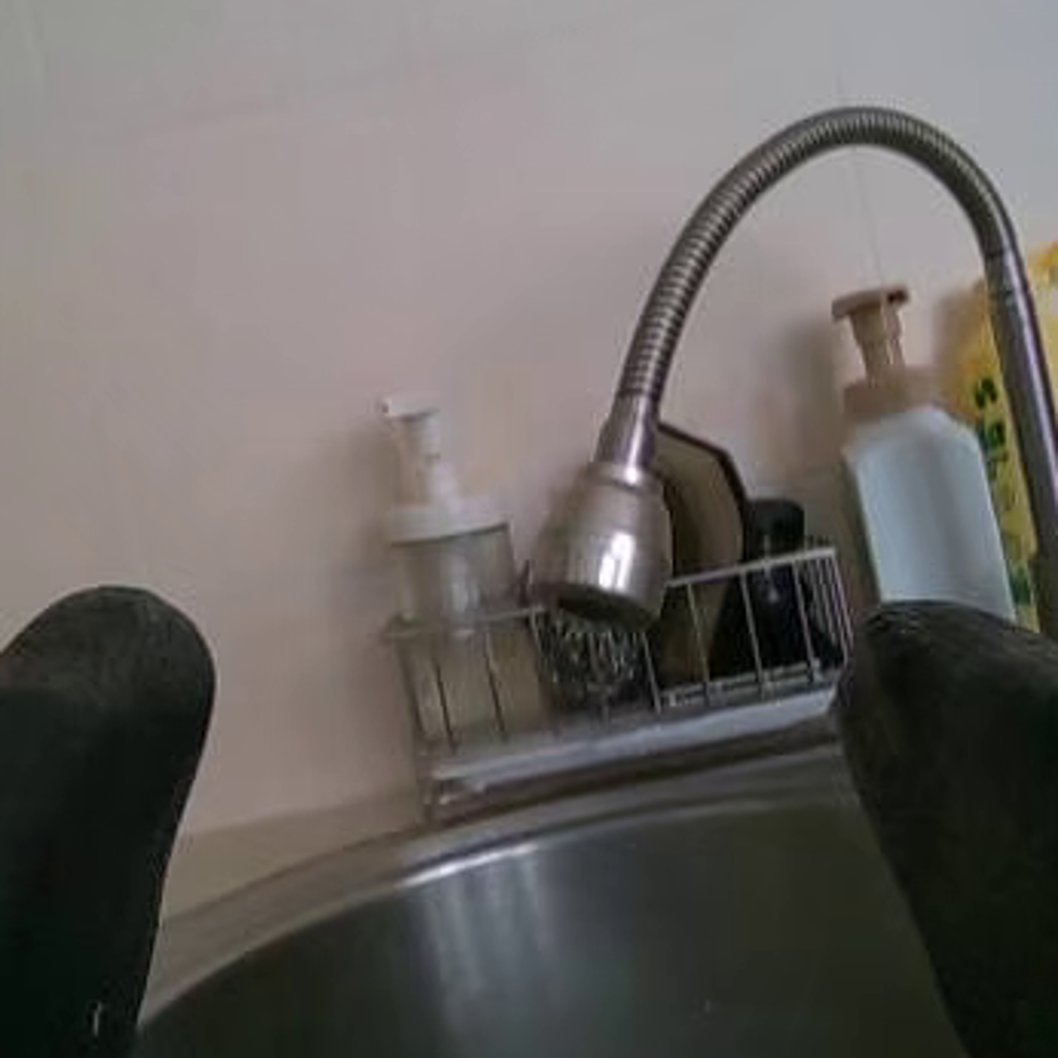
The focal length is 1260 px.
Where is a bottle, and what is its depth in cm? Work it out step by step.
Pixel: (918, 487)
Edge pixels: (848, 475), (976, 445)
Span in the image = √((976 − 848)² + (475 − 445)²) = 131 px
Real span ≈ 5.4 cm
Depth = focal length × real span ÷ span in the image = 1260 × 5.4 ÷ 131 = 51.9 cm
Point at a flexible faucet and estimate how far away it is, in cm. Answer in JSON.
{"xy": [600, 564], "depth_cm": 35.7}
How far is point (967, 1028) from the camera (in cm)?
8.3
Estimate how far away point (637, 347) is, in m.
0.39
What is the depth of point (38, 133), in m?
0.61
